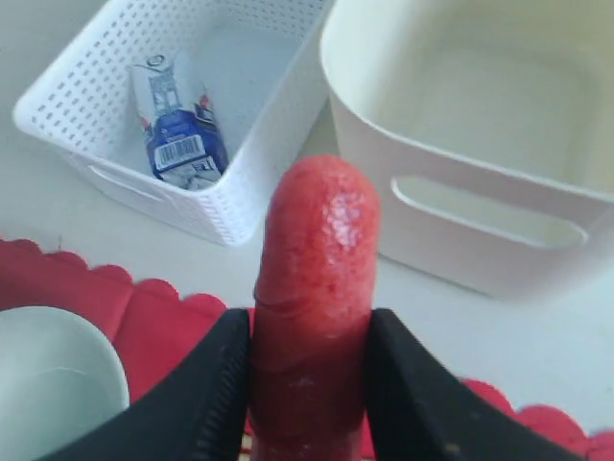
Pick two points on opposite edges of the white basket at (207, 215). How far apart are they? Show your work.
Real size: about 16.1 cm
Edges: (84, 28), (304, 141)
Size in the image = sqrt((304 - 84)^2 + (141 - 28)^2) = 247 px
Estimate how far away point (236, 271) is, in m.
0.32
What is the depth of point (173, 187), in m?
0.25
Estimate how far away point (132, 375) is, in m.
0.29
